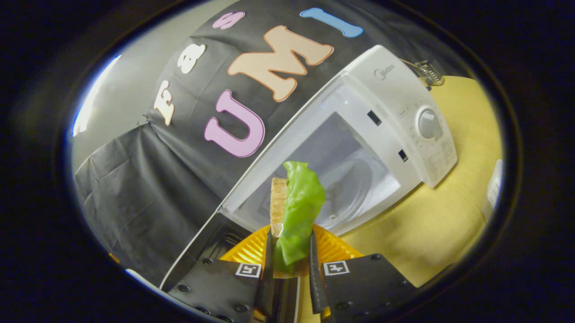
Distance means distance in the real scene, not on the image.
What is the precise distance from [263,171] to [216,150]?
0.586m

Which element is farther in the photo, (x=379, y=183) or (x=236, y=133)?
(x=236, y=133)

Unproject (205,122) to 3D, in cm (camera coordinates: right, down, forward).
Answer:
(-42.3, -24.5, 60.7)

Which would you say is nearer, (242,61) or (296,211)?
(296,211)

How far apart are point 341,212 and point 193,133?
81.4cm

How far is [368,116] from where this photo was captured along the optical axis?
14.4 centimetres

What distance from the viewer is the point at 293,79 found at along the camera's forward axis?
0.446 metres

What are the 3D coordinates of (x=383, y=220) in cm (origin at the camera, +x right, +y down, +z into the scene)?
(18.6, 12.2, 21.4)

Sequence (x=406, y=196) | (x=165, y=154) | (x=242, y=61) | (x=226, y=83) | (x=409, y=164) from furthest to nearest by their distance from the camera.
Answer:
(x=165, y=154) > (x=226, y=83) > (x=242, y=61) > (x=406, y=196) > (x=409, y=164)

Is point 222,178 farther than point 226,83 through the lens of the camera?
Yes

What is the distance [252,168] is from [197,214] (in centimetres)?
79.3

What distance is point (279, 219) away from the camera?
0.118m

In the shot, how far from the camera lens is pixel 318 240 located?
9.8 cm

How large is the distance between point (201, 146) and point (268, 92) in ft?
1.662

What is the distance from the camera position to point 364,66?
9.4 cm

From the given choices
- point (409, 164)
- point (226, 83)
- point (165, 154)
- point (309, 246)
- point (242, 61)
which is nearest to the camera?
point (309, 246)

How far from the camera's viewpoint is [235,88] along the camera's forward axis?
49.6 centimetres

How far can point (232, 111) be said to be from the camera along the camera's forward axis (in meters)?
0.553

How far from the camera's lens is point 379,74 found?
0.094 meters

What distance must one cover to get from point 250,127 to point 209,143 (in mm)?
275

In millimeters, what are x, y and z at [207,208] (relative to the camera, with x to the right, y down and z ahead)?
(-519, 316, 772)

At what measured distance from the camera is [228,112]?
560mm

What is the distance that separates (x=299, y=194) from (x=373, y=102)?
0.135 m
